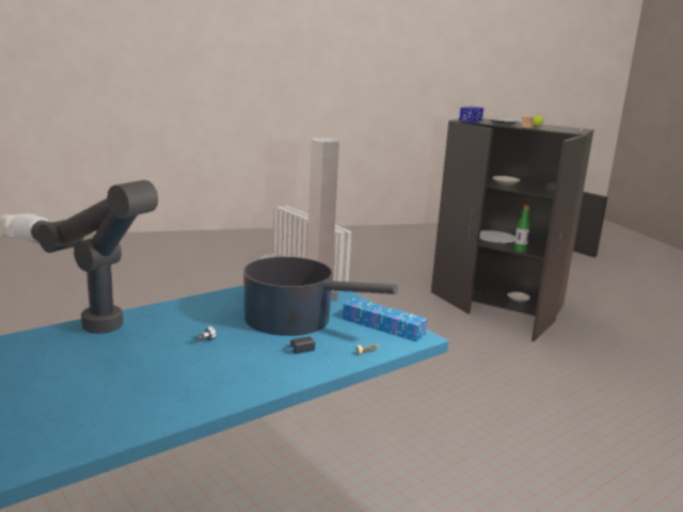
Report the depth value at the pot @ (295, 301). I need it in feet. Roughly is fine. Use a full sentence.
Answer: Looking through the camera, the pot @ (295, 301) is about 4 feet away.
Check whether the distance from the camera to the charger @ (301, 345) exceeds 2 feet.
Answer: yes
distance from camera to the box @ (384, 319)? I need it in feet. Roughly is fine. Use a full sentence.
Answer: The box @ (384, 319) sits 5 feet from the camera.
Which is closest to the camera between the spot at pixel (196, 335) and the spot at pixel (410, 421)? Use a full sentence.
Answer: From the camera's viewpoint, the closer of the spot at pixel (196, 335) and the spot at pixel (410, 421) is the spot at pixel (196, 335).
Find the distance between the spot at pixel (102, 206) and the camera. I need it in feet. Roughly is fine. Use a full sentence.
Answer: The spot at pixel (102, 206) has a depth from the camera of 4 feet.
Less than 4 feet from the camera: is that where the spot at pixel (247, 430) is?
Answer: no
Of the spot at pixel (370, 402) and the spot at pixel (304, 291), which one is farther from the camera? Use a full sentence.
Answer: Between the spot at pixel (304, 291) and the spot at pixel (370, 402), the greater distance from the camera belongs to the spot at pixel (370, 402).
